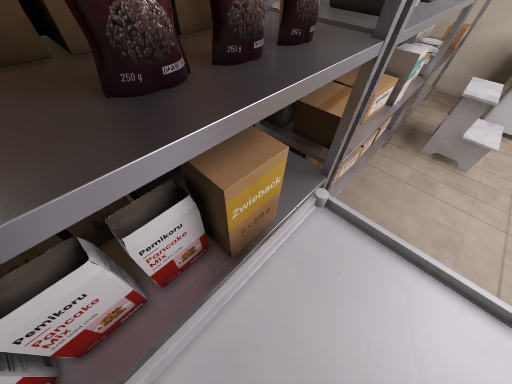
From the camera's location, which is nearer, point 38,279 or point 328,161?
point 38,279

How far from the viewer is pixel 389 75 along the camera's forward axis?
3.313ft

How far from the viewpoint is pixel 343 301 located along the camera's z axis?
33.1 centimetres

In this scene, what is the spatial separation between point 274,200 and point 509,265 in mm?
1504

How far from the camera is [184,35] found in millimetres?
403

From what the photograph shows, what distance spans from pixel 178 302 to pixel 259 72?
18.76 inches

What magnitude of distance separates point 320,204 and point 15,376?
21.86 inches

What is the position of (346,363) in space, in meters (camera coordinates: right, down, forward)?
(0.120, 0.228, 0.281)

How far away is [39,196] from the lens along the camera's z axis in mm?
144

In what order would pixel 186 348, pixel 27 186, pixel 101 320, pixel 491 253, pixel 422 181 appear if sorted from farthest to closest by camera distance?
pixel 422 181
pixel 491 253
pixel 101 320
pixel 186 348
pixel 27 186

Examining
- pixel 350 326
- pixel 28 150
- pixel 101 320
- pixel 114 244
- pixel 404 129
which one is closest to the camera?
pixel 28 150

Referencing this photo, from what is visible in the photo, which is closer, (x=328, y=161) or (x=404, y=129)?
(x=328, y=161)

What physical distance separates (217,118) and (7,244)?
7.13 inches

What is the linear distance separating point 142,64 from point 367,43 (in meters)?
0.424

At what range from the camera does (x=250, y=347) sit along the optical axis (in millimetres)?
288

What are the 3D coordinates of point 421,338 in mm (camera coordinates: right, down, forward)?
(237, 210, 303)

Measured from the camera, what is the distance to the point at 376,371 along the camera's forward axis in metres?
0.277

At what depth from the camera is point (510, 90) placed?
1.788 metres

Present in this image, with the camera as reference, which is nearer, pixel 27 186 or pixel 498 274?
pixel 27 186

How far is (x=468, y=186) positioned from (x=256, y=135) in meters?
1.877

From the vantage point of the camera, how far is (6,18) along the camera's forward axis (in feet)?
0.847

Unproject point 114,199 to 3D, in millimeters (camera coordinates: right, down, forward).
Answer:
(-117, 6, 175)

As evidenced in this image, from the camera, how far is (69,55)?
0.312 meters
